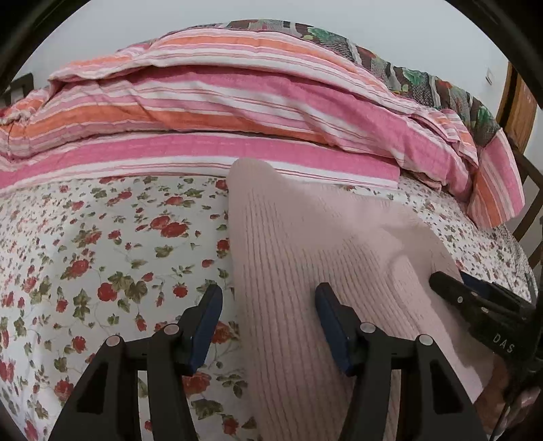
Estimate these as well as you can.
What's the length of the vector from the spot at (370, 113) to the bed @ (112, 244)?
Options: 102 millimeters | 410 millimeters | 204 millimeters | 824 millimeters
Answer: 410 millimeters
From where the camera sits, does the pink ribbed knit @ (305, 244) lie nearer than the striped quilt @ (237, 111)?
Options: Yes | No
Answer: Yes
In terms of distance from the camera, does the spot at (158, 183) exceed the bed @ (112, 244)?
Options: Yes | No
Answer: Yes
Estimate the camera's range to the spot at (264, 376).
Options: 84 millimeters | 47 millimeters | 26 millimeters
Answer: 84 millimeters
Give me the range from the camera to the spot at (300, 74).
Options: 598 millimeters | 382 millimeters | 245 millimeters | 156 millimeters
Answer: 245 millimeters
